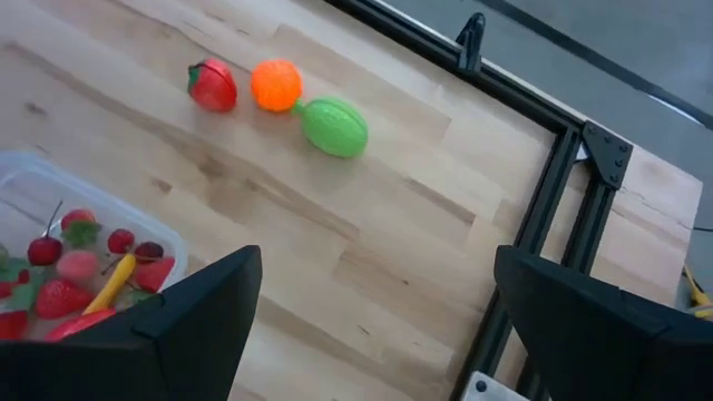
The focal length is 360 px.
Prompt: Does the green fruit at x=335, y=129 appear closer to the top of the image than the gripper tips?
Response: Yes.

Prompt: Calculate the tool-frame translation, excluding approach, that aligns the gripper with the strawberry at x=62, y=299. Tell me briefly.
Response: Move 0.243 metres left and 0.119 metres down.

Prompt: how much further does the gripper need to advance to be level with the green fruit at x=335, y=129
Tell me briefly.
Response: Close to 0.251 metres.

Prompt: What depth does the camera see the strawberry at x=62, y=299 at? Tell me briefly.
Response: I'd estimate 0.285 metres.

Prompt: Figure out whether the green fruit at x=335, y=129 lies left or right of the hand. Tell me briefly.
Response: Left, judging by the image.

